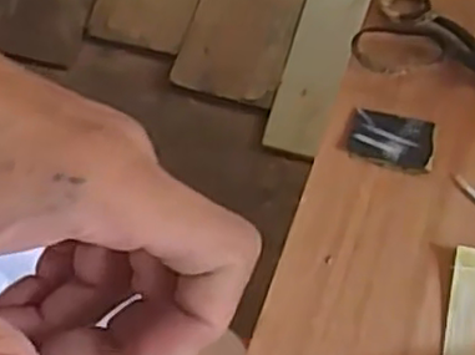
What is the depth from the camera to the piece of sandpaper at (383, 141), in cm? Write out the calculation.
Opposite edges: (345, 129), (433, 150)
True size across the line of sight ~ 6.2 cm
Size in the image = sqrt((433 - 345)**2 + (150 - 129)**2) = 90 px
Focal length ~ 790 px
Depth = focal length * true size / size in the image = 790 * 6.2 / 90 = 54.4 cm
